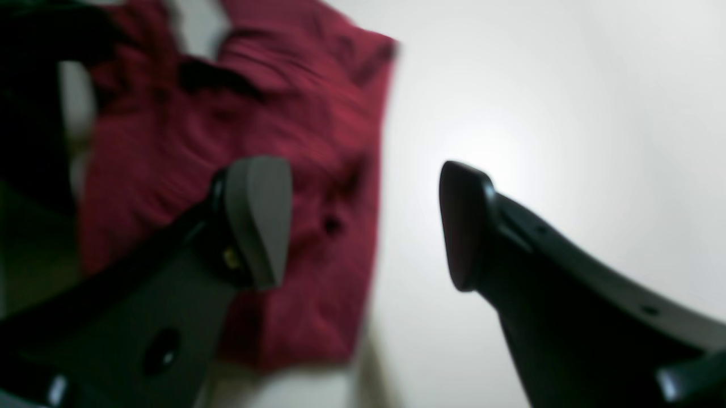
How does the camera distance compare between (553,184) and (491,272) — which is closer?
(491,272)

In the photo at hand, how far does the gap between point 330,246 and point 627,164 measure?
19.1 centimetres

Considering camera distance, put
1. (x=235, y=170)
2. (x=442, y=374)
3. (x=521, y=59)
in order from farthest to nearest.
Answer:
(x=521, y=59) > (x=442, y=374) > (x=235, y=170)

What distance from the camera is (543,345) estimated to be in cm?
6.5

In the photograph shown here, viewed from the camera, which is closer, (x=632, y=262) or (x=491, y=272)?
(x=491, y=272)

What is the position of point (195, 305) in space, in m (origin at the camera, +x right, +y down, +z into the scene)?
(-0.039, 0.024, 0.072)

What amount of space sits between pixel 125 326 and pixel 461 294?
0.161 meters

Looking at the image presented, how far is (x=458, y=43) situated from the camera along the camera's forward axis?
0.244m

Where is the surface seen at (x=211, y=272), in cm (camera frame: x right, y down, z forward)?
(-3.8, 1.7, 7.8)

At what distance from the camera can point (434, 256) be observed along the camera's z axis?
189 mm

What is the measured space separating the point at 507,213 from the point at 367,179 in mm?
138

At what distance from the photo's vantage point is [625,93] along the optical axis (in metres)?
0.210

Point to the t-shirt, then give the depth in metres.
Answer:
(317, 114), 0.213 metres

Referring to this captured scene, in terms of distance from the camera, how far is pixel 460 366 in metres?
0.163

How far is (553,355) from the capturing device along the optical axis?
0.062 m

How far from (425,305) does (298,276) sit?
0.076 metres

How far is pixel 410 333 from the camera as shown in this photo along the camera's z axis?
175mm

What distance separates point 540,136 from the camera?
20.6cm
